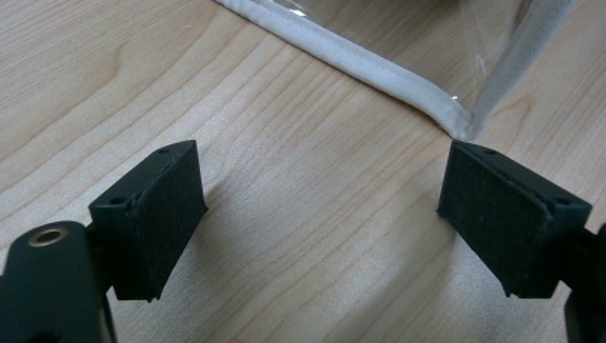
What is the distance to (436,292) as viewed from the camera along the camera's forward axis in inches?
3.78

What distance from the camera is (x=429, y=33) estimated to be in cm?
13.7

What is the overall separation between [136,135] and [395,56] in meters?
0.108

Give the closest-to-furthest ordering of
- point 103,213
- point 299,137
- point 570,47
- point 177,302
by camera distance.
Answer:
point 103,213
point 177,302
point 299,137
point 570,47

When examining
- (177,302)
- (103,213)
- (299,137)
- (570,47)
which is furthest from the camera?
(570,47)

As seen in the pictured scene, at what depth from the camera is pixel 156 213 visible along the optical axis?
70 mm

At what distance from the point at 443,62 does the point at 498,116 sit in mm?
32

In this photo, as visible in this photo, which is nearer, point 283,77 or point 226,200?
point 226,200

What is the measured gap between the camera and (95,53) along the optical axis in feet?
0.421

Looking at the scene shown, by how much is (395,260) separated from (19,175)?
5.18 inches

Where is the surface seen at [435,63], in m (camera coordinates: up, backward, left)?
(0.046, -0.131, -0.056)

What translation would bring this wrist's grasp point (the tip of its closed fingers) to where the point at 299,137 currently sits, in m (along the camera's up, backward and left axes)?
(0.008, -0.008, 0.006)

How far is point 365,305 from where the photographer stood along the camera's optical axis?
94mm

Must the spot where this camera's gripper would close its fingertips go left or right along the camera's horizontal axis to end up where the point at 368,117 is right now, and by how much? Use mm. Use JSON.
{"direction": "right", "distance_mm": 20}

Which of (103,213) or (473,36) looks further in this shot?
(473,36)

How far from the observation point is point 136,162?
10.9 centimetres

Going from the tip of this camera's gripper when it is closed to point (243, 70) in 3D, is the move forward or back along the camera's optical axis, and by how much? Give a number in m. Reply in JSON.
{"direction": "forward", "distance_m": 0.019}

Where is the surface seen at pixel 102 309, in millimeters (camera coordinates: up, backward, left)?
(-22, -50, 32)

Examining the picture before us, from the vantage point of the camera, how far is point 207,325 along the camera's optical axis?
0.091m

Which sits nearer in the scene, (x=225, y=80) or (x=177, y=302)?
(x=177, y=302)

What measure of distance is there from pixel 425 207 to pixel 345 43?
0.076m

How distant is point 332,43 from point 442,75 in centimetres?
4.8

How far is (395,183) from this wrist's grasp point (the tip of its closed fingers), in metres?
0.029

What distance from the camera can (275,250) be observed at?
0.100 meters

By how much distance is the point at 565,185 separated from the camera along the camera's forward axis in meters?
0.111

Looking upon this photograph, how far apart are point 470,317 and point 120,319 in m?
0.105

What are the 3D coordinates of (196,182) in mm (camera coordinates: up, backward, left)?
(-3, -91, 31)
